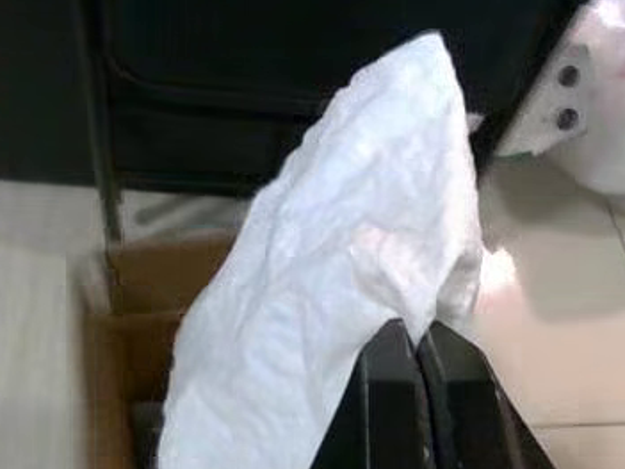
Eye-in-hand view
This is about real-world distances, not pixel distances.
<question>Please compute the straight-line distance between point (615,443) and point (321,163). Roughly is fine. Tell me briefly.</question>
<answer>Somewhere around 34 inches.</answer>
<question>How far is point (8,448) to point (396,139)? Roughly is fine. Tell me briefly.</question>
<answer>I'd say 30 inches.</answer>
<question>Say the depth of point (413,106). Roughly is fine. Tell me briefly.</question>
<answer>Its depth is about 6 inches.</answer>
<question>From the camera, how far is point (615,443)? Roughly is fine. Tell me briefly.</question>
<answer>It's 35 inches away.</answer>
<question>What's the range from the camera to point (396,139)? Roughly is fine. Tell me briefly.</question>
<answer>Estimated at 6 inches.</answer>
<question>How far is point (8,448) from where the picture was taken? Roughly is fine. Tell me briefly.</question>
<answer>I'd say 30 inches.</answer>
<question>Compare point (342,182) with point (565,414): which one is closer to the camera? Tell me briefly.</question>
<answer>Closer: point (342,182)</answer>
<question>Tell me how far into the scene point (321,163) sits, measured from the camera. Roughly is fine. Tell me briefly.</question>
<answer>It's roughly 6 inches from the lens.</answer>
